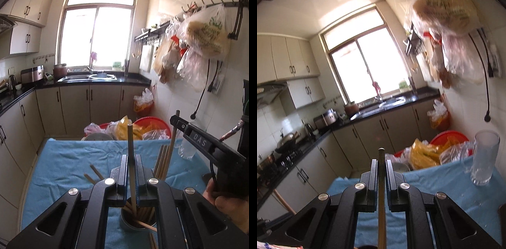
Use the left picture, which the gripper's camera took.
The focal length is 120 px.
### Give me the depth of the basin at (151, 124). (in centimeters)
Somewhere near 93.8 cm.

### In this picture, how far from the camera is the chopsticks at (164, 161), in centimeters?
Somewhere near 20.3 cm.

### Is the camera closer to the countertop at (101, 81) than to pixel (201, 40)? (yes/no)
No.

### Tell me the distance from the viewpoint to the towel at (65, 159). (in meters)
That's 0.393 m.

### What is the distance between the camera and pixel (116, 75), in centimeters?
I'd say 159.1 cm.

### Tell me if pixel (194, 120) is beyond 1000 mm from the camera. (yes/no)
No.

